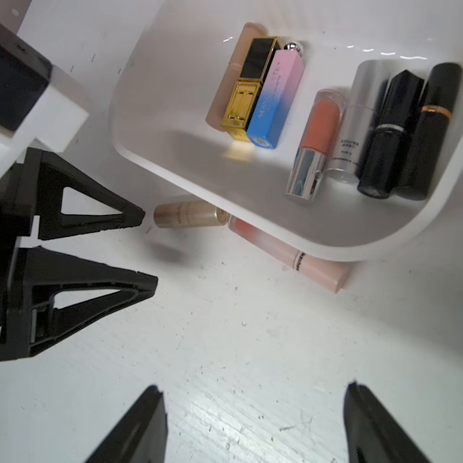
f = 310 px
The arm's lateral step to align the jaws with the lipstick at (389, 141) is 9cm to the right.
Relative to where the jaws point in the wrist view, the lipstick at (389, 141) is 5cm up.
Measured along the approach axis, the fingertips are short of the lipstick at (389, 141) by 13cm.
